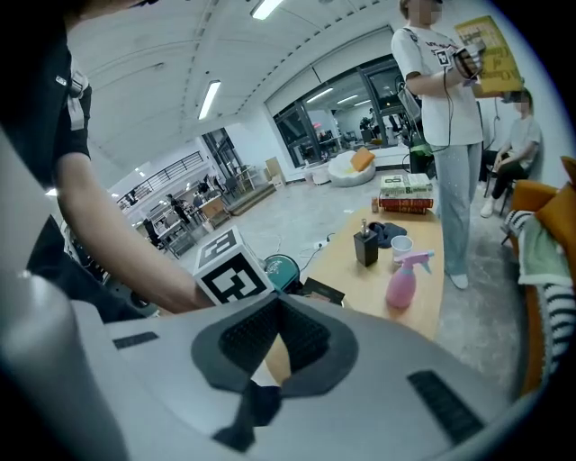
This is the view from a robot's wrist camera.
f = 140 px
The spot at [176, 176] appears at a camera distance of 14.6 feet.
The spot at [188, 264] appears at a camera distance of 8.1 feet.
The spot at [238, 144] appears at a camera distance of 14.2 feet.
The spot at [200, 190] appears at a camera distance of 14.6 feet.
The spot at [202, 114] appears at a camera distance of 7.0 feet.
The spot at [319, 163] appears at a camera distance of 10.0 feet.
